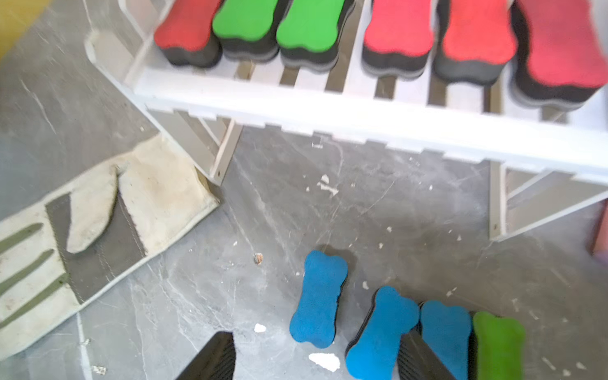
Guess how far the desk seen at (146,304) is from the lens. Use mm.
273
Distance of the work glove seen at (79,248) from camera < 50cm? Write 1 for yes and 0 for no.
1
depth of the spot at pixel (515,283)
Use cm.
24.3
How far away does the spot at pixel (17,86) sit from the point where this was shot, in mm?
399
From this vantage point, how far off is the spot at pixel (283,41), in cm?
16.8
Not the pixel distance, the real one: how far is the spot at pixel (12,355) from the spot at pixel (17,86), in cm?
33.4
